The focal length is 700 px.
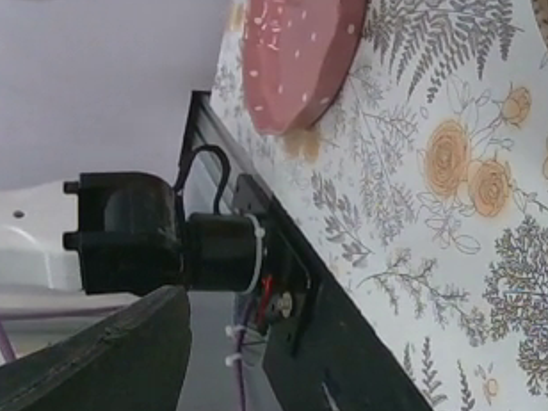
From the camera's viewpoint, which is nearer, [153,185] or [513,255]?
[513,255]

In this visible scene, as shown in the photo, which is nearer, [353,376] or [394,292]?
[394,292]

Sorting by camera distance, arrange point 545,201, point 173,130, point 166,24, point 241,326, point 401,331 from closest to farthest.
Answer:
point 545,201 → point 401,331 → point 241,326 → point 166,24 → point 173,130

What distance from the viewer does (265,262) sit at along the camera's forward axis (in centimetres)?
55.4

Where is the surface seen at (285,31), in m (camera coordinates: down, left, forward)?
(-0.137, -0.010, 0.558)

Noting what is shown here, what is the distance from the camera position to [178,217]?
551 mm

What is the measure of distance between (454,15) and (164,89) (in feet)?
1.688

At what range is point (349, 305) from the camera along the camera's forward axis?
1.434 ft

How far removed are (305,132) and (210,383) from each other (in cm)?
30.2

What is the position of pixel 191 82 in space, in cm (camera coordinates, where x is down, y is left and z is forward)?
(-14.0, 9.2, 82.4)

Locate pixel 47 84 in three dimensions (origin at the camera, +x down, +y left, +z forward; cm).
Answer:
(-12.7, 23.5, 78.3)

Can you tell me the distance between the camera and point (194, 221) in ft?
1.801

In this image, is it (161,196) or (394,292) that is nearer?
(394,292)

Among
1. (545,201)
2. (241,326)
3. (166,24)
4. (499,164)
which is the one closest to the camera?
(545,201)

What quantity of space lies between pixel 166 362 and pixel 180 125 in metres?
0.724

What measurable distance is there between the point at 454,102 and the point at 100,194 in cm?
27.3

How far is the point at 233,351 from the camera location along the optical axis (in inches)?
24.95

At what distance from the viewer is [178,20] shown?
786 mm

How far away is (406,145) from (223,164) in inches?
13.73

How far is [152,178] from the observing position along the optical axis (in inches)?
21.10

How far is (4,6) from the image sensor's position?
73.7 centimetres

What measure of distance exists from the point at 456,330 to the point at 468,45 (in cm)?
14.1

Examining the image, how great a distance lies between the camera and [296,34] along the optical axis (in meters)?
0.538
